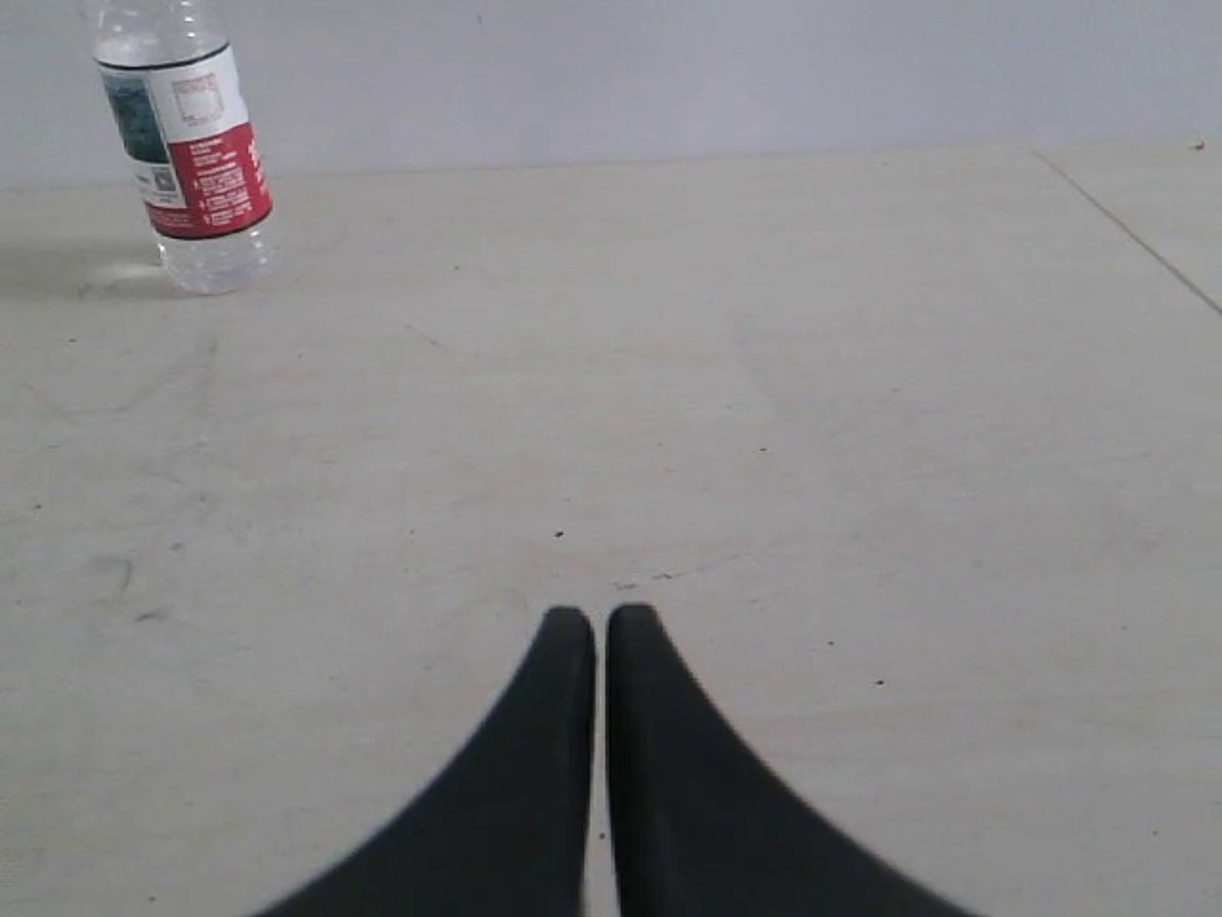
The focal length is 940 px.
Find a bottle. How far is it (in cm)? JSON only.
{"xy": [163, 52], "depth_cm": 44.1}
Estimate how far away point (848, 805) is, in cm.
27.4
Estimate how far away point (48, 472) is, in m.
0.40
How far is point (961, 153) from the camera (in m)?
0.65
